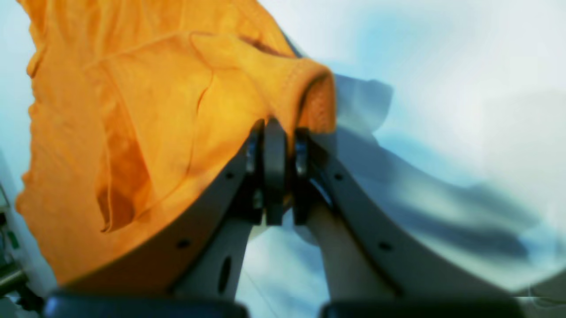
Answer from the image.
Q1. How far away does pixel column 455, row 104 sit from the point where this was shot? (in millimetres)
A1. ~91 millimetres

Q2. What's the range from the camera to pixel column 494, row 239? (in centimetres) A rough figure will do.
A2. ~10 centimetres

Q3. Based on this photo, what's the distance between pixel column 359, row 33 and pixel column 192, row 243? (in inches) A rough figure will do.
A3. ~4 inches

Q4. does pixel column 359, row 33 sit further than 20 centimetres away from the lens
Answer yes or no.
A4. no

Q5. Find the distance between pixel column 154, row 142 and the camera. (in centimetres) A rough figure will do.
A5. ~18 centimetres

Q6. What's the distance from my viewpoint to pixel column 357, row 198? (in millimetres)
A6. ~74 millimetres

